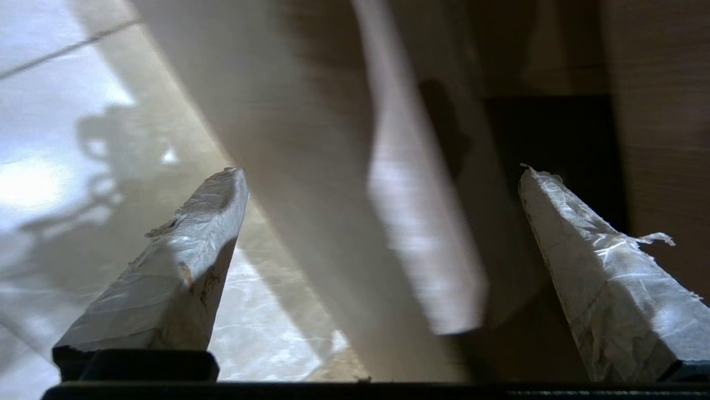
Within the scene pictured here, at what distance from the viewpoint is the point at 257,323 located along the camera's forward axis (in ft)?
1.690

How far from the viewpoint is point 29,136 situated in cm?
36.5

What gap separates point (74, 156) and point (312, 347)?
413 mm

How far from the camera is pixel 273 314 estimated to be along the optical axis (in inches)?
20.63

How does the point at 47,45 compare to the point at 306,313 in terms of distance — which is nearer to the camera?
the point at 47,45

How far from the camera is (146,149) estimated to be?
41.1 centimetres

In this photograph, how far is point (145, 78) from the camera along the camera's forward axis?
398 mm

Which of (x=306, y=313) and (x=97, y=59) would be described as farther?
(x=306, y=313)

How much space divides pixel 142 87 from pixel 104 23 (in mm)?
70

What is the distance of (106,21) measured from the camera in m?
0.373

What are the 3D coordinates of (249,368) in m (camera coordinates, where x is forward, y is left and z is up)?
(0.525, 0.158, -0.249)

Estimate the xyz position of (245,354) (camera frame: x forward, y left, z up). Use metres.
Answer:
(0.518, 0.161, -0.226)

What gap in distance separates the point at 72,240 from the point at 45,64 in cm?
18.9

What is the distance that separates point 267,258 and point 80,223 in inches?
8.72

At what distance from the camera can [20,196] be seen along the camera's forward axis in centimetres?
37.1

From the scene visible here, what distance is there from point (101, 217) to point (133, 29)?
0.214 metres

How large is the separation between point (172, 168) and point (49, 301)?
20.2 centimetres

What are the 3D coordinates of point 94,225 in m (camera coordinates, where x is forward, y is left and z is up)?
(0.405, 0.300, -0.029)

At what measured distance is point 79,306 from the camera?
41.5 centimetres

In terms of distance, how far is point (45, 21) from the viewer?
0.353m
